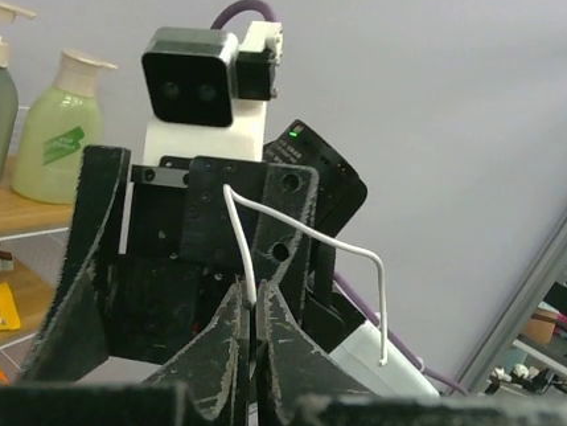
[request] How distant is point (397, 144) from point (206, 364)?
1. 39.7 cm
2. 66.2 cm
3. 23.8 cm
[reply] 2
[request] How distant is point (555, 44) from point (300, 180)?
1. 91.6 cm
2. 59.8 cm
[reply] 2
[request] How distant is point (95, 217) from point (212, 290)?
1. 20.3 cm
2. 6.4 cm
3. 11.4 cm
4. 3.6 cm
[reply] 2
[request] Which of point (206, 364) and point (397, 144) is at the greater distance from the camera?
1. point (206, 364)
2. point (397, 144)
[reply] 2
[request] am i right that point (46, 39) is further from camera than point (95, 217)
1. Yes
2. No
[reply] 1
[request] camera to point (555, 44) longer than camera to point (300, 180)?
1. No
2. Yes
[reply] 2
